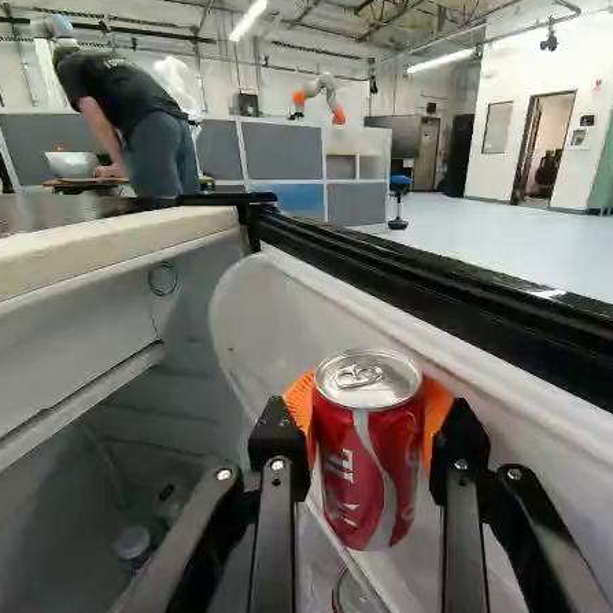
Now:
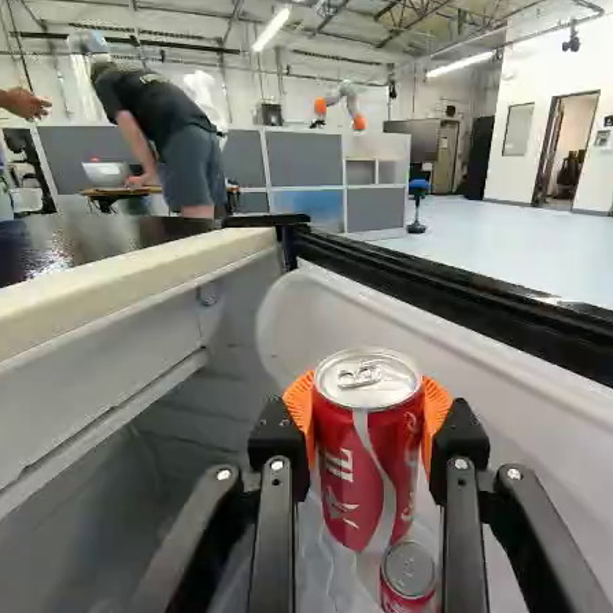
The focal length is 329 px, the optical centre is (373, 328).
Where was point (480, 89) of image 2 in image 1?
[460, 88]
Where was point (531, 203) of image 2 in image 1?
[510, 201]
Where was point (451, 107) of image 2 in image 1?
[432, 104]
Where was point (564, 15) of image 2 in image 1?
[542, 14]
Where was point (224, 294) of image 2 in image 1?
[181, 282]
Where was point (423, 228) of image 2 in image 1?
[404, 224]
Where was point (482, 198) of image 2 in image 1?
[462, 195]
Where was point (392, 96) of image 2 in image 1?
[373, 91]
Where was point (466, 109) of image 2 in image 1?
[447, 106]
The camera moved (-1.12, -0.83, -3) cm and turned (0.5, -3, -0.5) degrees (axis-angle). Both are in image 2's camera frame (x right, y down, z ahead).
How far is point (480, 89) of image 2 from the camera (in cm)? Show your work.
Same point in image 1: (460, 88)
Lens distortion: small
Without the rotation = (460, 88) rotated by (-0.5, 3, 0.5) degrees = (480, 90)
Parallax in y = 90 - 89 = 1 px, too small to triangulate
Estimated depth ~ 777.8 cm
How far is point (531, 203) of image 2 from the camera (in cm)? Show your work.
Same point in image 1: (510, 201)
Lens distortion: small
Without the rotation = (510, 201) rotated by (-0.5, 3, 0.5) degrees = (531, 203)
Parallax in x = 531 - 531 = 0 px, too small to triangulate
Estimated depth ~ 730.1 cm
